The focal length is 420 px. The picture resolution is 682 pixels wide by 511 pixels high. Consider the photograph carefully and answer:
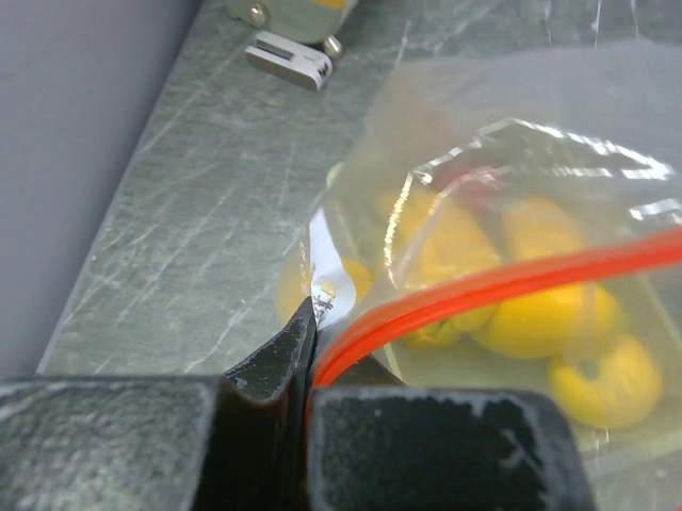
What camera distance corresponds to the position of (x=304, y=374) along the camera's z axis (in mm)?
87

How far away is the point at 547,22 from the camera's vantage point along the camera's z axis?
50.3cm

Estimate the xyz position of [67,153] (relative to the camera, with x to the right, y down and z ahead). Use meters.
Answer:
(-0.290, -0.112, 0.440)

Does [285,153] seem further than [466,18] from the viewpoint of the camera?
No

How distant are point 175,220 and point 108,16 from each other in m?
0.235

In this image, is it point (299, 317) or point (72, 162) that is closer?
point (299, 317)

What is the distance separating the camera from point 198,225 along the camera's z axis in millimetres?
463

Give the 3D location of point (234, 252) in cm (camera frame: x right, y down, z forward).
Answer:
(-11.3, -0.6, 44.8)

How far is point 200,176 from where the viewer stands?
481 millimetres

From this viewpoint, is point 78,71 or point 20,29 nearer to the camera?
point 20,29

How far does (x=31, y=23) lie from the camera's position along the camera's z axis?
374 mm

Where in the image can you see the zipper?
(501, 289)

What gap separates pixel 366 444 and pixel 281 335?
8.2 cm

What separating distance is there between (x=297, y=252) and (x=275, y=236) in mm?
33

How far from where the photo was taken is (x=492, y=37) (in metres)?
0.503

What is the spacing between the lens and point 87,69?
441 millimetres

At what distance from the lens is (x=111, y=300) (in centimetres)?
44.5

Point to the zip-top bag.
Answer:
(512, 160)

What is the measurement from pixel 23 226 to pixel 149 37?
11.03 inches
